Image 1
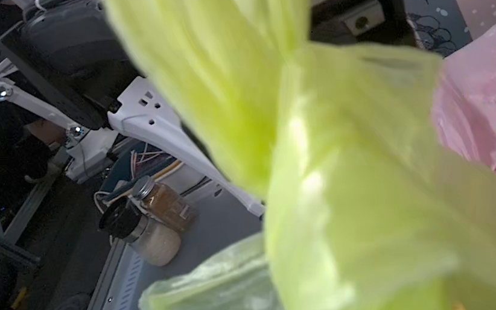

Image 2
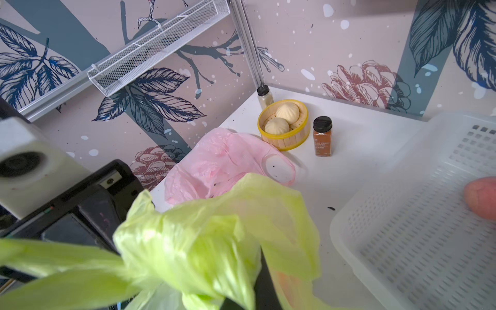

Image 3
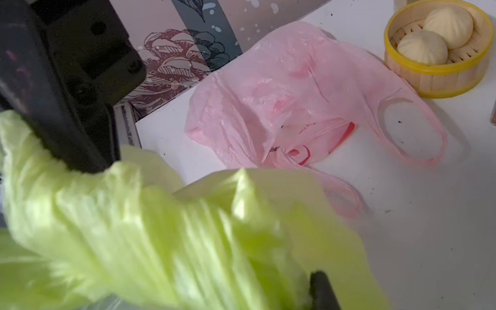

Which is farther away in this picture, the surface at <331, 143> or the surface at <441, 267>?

surface at <331, 143>

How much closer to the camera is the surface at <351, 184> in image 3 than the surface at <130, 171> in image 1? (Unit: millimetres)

519

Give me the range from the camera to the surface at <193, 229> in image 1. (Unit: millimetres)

839

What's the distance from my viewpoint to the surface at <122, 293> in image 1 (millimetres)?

864

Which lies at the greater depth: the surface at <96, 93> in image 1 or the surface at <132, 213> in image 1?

surface at <132, 213> in image 1

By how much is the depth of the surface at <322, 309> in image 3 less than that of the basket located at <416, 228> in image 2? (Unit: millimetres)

243

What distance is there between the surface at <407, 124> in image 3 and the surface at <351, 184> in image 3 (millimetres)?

127

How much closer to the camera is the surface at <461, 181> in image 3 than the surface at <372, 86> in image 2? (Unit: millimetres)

120

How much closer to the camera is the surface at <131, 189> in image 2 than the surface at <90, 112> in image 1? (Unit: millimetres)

290

